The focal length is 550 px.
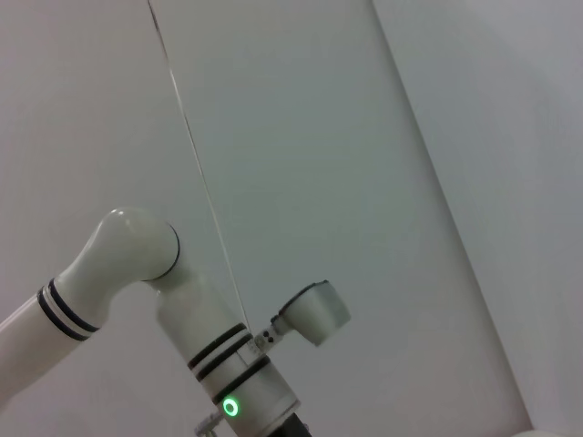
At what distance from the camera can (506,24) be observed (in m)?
0.73

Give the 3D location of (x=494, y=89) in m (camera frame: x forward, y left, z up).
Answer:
(0.785, -0.277, 0.184)

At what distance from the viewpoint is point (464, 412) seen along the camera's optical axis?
3.104ft

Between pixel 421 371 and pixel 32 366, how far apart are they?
0.65 metres

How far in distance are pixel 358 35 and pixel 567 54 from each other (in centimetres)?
44.3

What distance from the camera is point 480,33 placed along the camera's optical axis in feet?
2.54

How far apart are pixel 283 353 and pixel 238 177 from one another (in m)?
0.30

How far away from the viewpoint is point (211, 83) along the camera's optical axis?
3.105 ft

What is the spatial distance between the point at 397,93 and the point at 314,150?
7.88 inches

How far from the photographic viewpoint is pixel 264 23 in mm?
987

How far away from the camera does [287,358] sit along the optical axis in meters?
0.89

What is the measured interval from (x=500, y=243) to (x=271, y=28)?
538 mm

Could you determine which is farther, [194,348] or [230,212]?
[230,212]

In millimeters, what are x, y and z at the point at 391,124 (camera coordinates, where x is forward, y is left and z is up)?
(1022, -173, 177)

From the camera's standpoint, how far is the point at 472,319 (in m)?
0.98

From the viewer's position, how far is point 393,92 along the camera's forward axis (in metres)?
1.03

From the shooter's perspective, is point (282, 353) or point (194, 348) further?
point (282, 353)

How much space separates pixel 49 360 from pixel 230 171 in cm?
50.0

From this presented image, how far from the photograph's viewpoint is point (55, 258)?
32.57 inches

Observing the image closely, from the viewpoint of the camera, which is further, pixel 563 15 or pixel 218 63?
pixel 218 63

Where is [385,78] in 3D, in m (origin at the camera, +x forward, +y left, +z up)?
(1.029, -0.164, 0.263)
